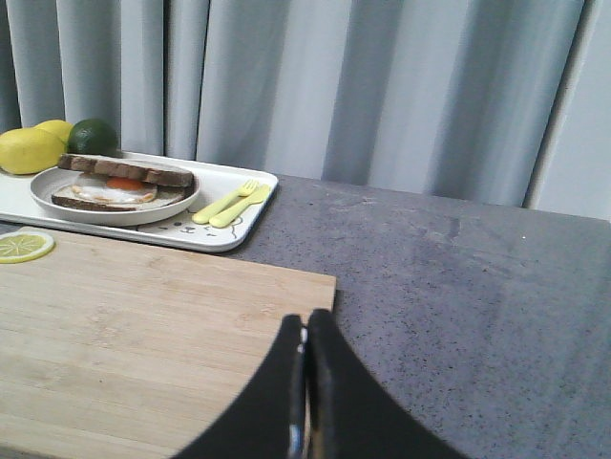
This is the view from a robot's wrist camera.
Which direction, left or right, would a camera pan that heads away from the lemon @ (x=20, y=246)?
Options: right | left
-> right
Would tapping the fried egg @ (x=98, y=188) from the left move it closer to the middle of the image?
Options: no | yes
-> yes
